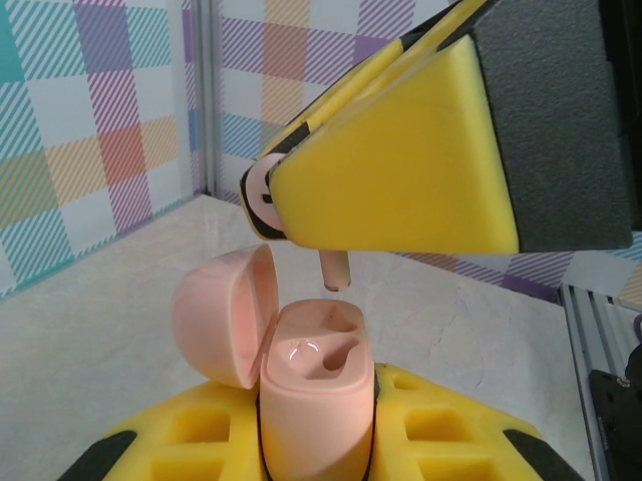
Q: I need to know: is the spot at pixel (98, 115) over 40 centimeters from the camera? Reply YES or NO.
A: YES.
Q: So how far away from us is the lid at (226, 316) in this picture (cm)? Tell me briefly.
A: The lid at (226, 316) is at a depth of 6.3 centimeters.
Q: Range to the spot at pixel (16, 382) (cm)? Tell me briefly.
A: From where the picture was taken, the spot at pixel (16, 382) is about 41.2 centimeters away.
Q: How far is the spot at pixel (592, 115) from where the picture was taken (cm)? Tell me briefly.
A: The camera sees the spot at pixel (592, 115) at a depth of 6.6 centimeters.
Q: Please report the distance between the lens and the spot at pixel (337, 178). Answer in cm. Tell me briefly.
A: The spot at pixel (337, 178) has a depth from the camera of 6.5 centimeters.
